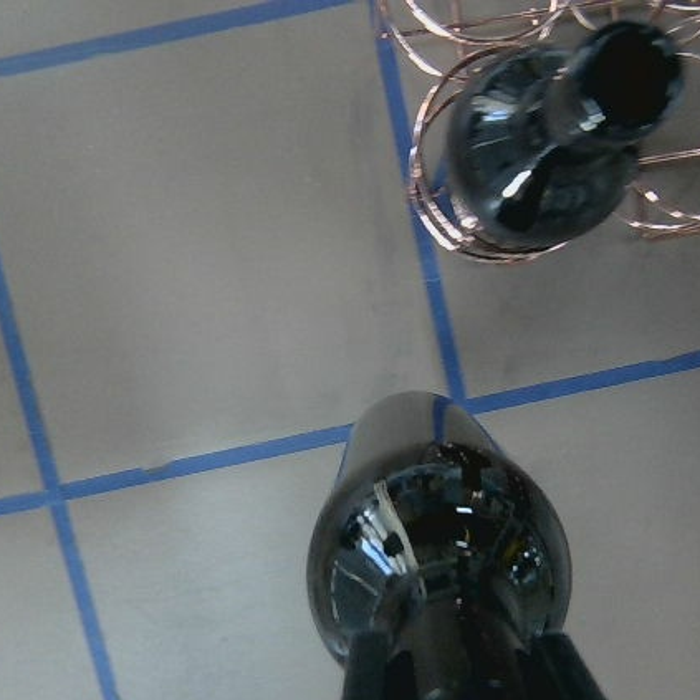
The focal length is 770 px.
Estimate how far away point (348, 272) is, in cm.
43.8
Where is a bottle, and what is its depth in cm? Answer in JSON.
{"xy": [550, 123], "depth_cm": 21.6}
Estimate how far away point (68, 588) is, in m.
0.46
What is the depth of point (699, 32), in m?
0.42
